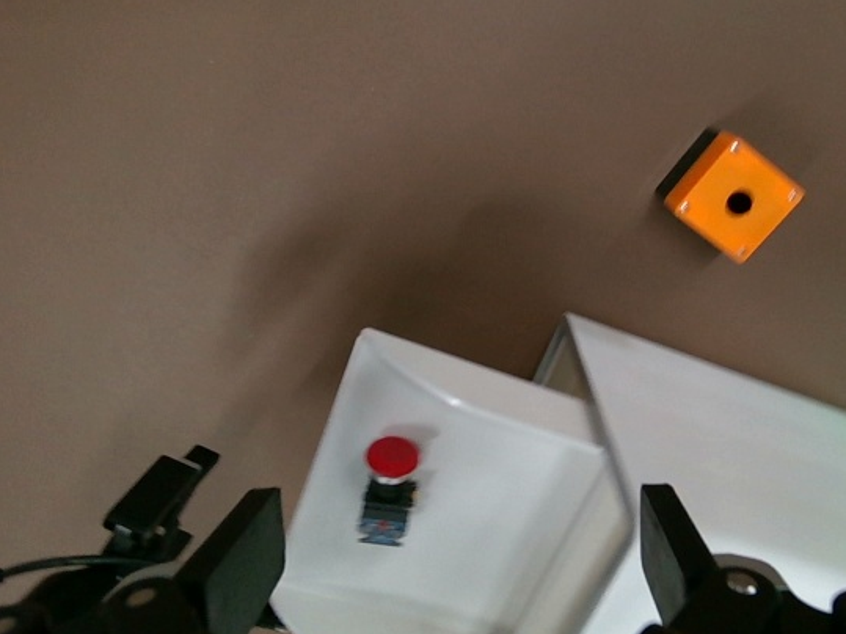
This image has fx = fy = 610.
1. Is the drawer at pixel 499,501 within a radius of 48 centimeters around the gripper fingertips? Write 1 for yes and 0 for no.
1
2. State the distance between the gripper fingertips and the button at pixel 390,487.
31 centimeters
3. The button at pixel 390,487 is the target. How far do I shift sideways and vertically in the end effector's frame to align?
7 centimeters to the left, 13 centimeters down
